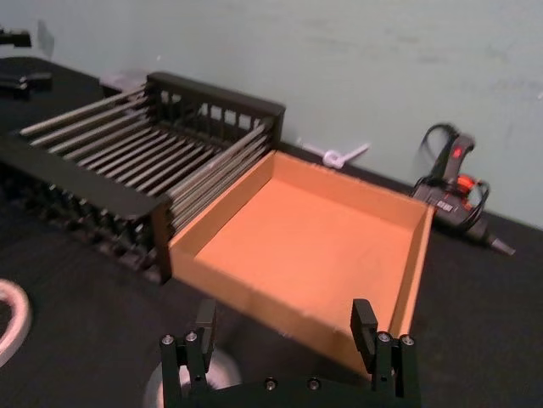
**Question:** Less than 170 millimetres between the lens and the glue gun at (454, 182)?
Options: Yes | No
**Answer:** No

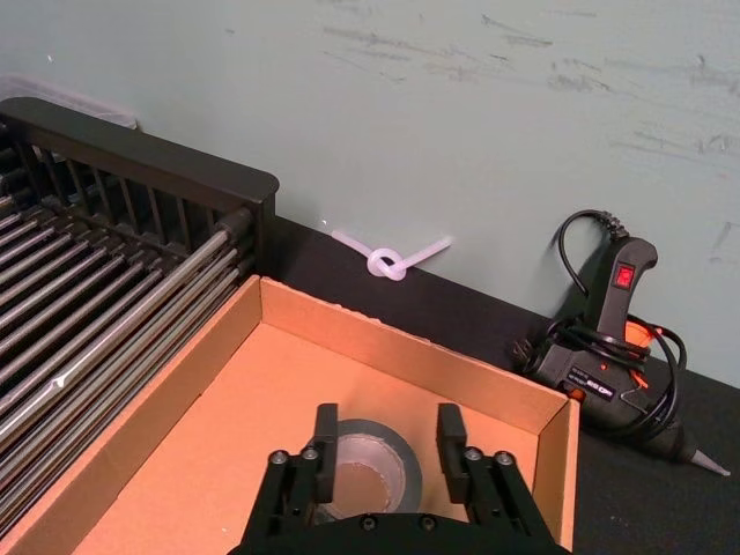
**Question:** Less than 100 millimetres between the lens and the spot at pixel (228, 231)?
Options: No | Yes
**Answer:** No

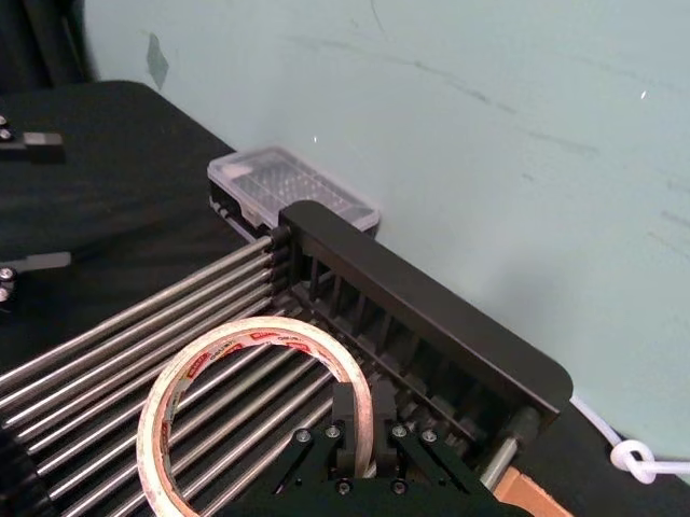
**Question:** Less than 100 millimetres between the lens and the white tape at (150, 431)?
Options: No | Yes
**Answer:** No

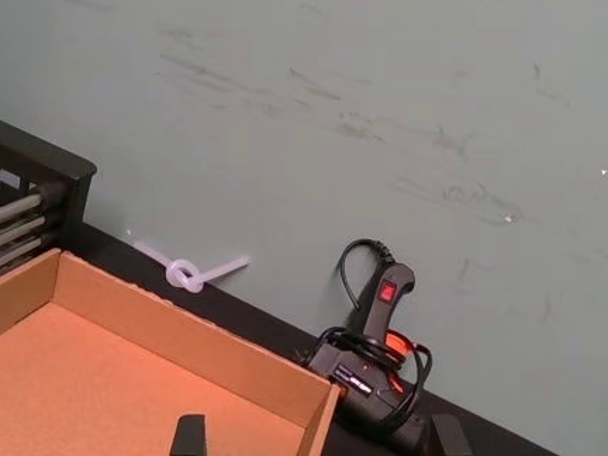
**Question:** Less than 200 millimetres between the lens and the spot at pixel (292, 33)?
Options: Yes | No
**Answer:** No

